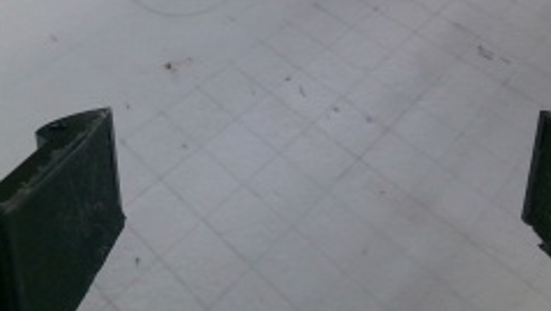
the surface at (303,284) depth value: 16.6 centimeters
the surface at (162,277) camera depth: 16.5 centimeters
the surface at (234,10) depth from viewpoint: 24.1 centimeters
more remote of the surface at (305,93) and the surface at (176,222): the surface at (305,93)
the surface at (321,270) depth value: 16.9 centimeters
